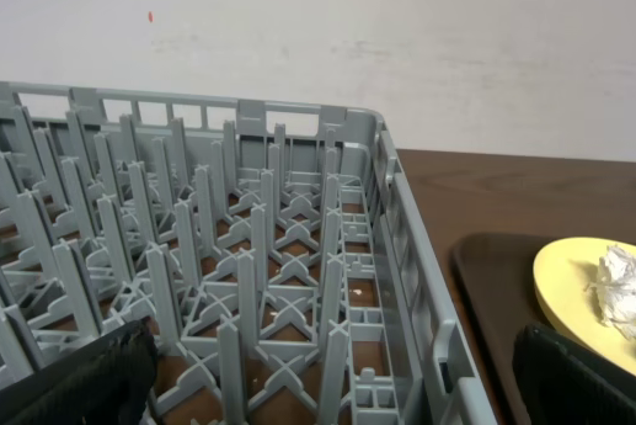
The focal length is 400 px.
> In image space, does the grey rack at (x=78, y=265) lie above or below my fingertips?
above
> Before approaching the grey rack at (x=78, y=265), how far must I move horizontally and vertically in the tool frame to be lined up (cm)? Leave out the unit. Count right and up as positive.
[-15.3, -6.7]
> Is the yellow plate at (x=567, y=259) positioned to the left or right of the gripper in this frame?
right
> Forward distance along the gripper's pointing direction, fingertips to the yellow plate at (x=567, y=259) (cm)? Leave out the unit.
25.5
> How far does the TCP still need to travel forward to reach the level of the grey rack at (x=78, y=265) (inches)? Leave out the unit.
5.0
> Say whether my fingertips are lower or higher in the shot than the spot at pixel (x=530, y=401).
higher
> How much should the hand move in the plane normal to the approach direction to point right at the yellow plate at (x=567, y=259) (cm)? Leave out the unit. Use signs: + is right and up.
[23.1, -14.7]
